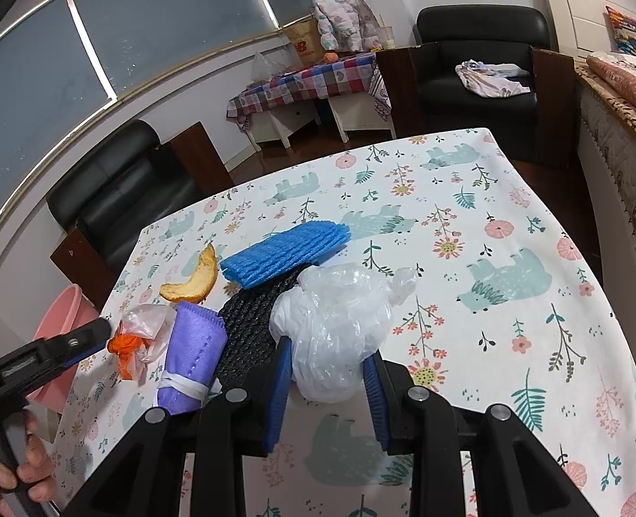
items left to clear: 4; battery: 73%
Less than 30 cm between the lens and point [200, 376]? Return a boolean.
true
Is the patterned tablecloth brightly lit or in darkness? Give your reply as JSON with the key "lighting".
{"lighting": "brightly lit"}
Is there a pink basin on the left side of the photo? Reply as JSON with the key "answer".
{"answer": "yes"}
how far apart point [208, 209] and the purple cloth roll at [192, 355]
about 24.8 cm
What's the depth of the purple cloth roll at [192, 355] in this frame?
about 14.2 cm
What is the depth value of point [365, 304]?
about 12.8 cm
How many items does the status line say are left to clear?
4 items
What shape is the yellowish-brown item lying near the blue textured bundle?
It is curved like a crescent.
